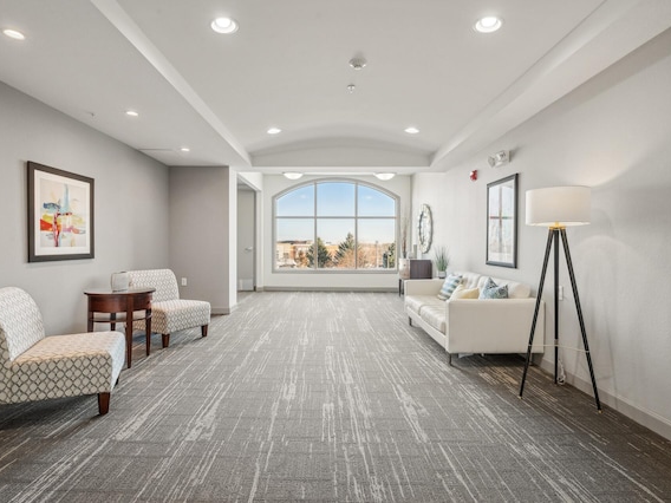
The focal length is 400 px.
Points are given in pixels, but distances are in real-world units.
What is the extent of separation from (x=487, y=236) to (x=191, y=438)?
4.26 meters

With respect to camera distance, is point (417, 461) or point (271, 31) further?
point (271, 31)

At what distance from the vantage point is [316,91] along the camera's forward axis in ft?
13.3

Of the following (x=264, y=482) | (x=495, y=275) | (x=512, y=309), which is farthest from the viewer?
(x=495, y=275)

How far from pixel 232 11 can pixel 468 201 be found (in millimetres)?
4419

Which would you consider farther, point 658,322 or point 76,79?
point 76,79

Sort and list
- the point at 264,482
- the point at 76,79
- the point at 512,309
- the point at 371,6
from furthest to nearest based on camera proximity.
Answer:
the point at 512,309
the point at 76,79
the point at 371,6
the point at 264,482

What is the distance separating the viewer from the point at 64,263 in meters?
4.00

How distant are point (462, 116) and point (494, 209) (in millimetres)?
1229

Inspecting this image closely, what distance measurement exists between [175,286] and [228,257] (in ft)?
4.07

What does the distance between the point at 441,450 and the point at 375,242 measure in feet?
25.3

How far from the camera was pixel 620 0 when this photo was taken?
2.28 m

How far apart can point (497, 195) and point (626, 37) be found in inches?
99.9

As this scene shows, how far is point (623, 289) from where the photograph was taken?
293 cm

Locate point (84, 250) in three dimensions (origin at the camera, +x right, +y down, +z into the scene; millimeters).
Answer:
(-2747, -7, 4306)

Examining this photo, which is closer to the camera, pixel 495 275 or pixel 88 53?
pixel 88 53

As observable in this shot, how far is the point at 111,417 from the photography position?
2758 millimetres

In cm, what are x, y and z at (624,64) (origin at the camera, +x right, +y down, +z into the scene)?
(205, -133, 288)

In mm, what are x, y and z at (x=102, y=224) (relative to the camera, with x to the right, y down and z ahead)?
(-2770, -316, 4677)

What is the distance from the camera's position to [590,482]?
209 centimetres

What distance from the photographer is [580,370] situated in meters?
3.39

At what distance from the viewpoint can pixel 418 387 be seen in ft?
11.1

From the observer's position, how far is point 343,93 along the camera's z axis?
4.16 m
